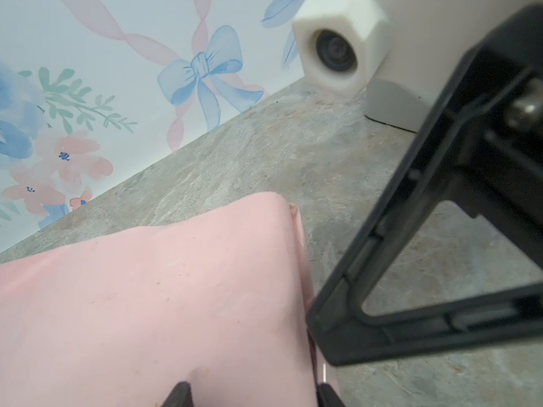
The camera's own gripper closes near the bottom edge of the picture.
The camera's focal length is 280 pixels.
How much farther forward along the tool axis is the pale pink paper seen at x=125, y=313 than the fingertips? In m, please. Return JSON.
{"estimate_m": 0.042}
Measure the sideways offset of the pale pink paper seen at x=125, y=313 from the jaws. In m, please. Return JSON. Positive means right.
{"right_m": -0.060}
